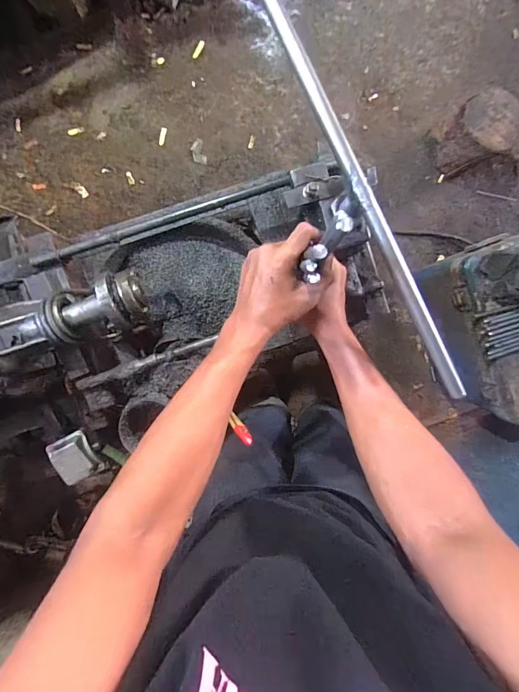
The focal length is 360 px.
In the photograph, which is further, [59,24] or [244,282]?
[59,24]

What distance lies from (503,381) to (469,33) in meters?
1.26

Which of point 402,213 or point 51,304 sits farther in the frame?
point 402,213

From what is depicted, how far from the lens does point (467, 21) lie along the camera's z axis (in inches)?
49.82

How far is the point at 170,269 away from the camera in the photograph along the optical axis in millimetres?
1087

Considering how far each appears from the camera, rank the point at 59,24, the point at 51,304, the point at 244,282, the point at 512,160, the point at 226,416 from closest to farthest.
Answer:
the point at 226,416 → the point at 244,282 → the point at 51,304 → the point at 59,24 → the point at 512,160

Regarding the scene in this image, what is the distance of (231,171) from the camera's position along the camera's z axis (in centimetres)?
125.8

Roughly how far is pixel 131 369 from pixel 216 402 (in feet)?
0.93

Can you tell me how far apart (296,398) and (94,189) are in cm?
101.8

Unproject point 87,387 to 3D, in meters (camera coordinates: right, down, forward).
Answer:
(-0.281, 0.068, 0.596)

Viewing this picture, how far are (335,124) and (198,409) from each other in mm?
329

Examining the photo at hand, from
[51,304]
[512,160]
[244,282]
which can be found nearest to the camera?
[244,282]

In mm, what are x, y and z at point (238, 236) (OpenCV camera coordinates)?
(-60, -321, 1049)

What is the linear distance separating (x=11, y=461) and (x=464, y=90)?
217.1 cm

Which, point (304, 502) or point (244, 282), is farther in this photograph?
point (304, 502)

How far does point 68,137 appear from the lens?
4.033 feet

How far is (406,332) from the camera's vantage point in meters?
1.31

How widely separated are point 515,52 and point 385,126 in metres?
0.57

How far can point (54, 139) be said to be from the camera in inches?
48.26

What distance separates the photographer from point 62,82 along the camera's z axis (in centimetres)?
121.4

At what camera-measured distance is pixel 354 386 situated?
0.40m

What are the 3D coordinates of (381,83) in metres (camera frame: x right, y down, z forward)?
(0.435, -0.935, 1.257)

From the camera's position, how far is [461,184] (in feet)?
4.23
